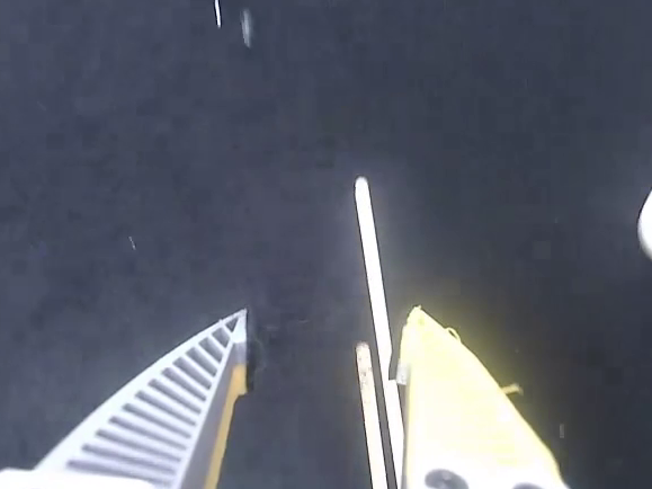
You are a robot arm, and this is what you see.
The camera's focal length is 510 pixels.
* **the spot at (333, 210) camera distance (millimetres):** 232
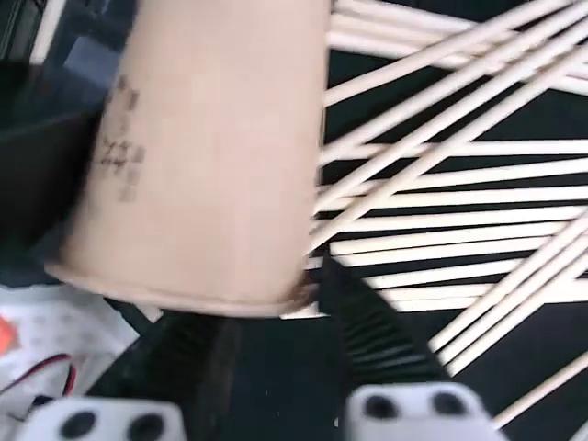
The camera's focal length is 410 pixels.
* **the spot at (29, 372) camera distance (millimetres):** 184
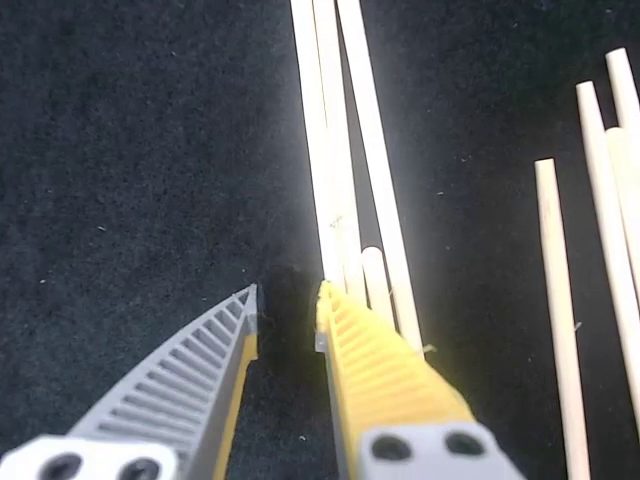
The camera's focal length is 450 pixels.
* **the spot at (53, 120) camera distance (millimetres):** 131
